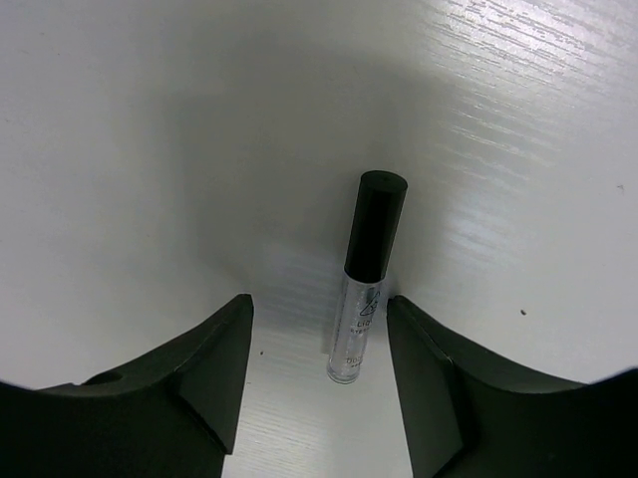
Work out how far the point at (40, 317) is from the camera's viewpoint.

17.4 centimeters

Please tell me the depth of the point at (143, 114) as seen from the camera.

11.5 centimeters

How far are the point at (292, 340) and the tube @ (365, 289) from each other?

5.1 centimeters

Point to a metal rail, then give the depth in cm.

no metal rail visible

